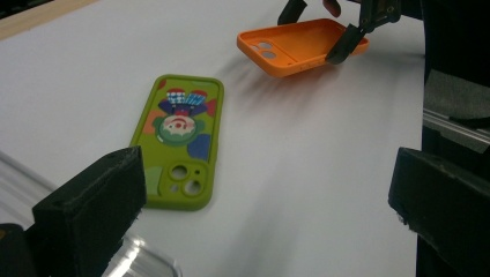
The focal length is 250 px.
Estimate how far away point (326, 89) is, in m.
0.314
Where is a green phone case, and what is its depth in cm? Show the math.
Pixel: (177, 129)
Edge pixels: (133, 137), (216, 146)
Apparent size = √((216 − 133)² + (146 − 137)²) = 83 px
Actual size ≈ 7.4 cm
Distance from the camera = focal length × actual size ÷ apparent size = 250 × 7.4 ÷ 83 = 22.3 cm
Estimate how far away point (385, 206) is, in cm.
21.9
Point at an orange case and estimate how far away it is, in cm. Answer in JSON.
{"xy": [288, 49], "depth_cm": 28.3}
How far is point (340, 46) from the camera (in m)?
0.248
